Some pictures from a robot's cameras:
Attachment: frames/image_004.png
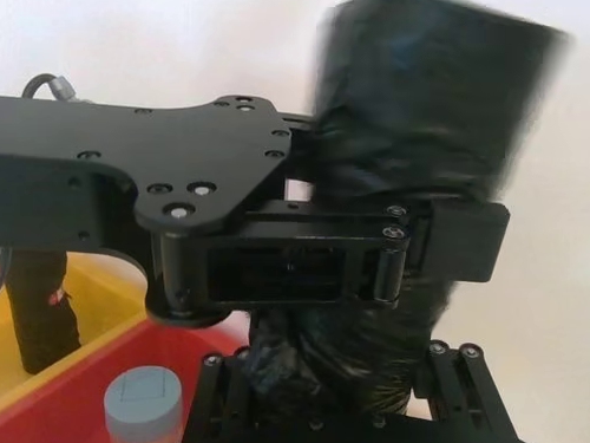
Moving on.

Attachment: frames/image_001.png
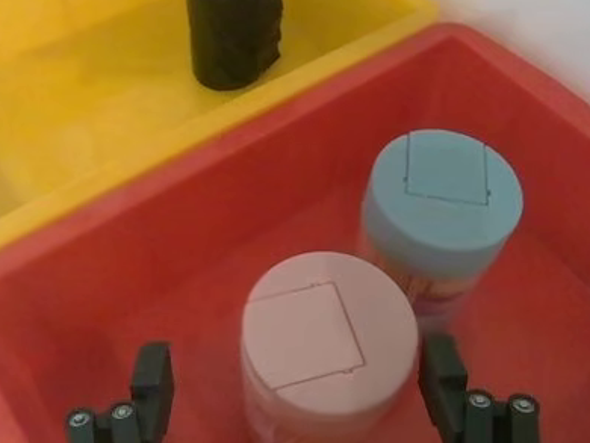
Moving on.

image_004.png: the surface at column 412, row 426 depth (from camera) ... 11.0 cm
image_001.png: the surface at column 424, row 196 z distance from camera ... 19.4 cm
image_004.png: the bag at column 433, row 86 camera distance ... 10.0 cm
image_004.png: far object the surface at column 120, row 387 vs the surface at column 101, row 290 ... the surface at column 101, row 290
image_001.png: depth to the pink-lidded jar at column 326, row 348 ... 17.0 cm
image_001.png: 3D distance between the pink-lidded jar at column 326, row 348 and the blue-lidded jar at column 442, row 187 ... 6.6 cm
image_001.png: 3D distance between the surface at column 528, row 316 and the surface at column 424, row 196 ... 10.4 cm
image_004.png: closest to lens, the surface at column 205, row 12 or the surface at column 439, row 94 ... the surface at column 439, row 94
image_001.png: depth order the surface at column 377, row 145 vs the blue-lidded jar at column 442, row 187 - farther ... the surface at column 377, row 145
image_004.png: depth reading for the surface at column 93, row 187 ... 10.7 cm
